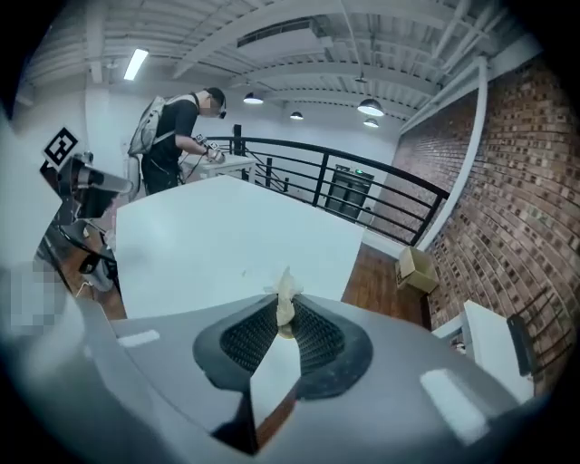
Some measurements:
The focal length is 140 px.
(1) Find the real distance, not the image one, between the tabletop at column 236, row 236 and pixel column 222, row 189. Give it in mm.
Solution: About 338 mm
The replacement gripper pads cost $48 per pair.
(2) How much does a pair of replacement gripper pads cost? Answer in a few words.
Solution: $48 per pair
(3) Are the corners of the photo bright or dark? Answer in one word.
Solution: Dark
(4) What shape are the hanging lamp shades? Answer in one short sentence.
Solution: The hanging lamp shades are dome-shaped.
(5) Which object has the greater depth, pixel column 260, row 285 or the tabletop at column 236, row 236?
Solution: The tabletop at column 236, row 236
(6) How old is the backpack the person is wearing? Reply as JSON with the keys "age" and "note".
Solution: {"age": null, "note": "The backpack's age can't be told from the photo."}
